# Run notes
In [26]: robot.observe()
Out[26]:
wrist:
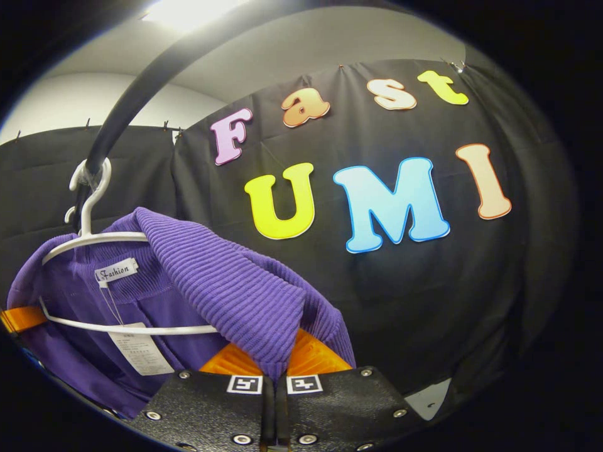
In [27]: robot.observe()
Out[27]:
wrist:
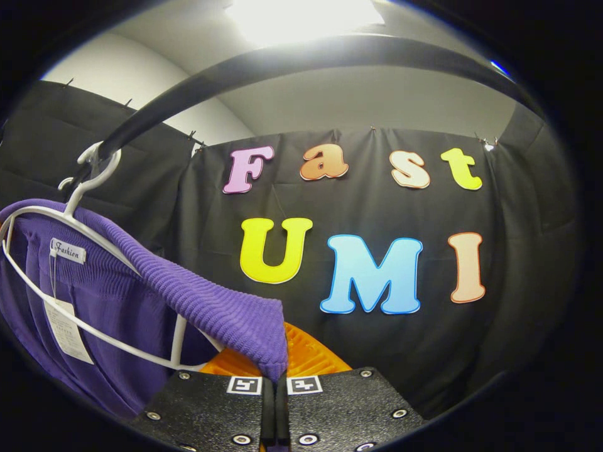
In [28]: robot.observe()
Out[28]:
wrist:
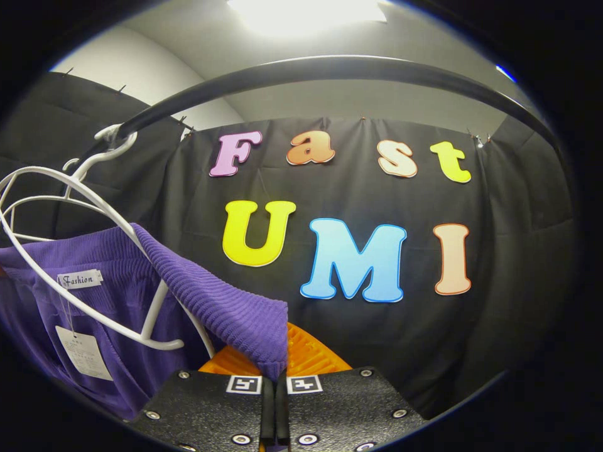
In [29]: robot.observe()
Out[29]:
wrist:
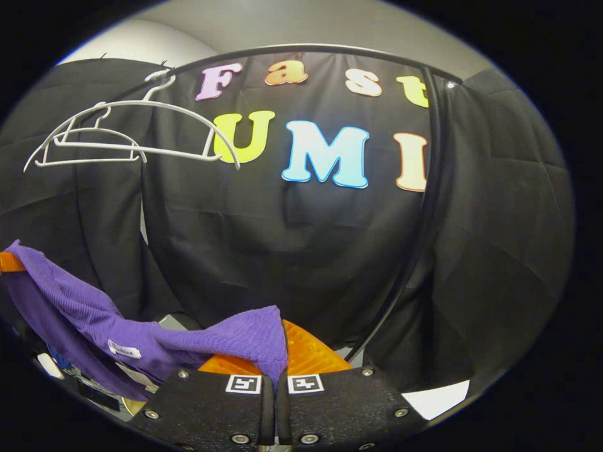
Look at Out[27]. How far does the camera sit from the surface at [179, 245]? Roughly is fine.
888mm
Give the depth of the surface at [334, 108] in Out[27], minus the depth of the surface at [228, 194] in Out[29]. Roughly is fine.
1076mm
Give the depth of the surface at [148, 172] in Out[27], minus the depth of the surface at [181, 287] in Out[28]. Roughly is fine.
821mm
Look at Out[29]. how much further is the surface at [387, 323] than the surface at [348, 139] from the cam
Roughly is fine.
157mm
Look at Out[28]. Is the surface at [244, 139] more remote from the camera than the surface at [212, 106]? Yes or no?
No
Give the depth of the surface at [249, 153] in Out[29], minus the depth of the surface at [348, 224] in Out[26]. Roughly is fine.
175mm
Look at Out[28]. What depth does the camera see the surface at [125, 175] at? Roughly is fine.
764mm
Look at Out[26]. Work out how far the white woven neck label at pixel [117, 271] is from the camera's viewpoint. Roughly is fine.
110mm
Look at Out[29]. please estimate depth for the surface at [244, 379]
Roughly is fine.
62mm
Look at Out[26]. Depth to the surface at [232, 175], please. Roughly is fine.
854mm
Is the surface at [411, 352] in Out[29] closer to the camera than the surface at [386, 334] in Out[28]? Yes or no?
No
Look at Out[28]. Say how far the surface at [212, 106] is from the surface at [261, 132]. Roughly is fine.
1317mm
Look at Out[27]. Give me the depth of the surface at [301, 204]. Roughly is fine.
802mm
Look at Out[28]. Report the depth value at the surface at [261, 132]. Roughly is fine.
961mm
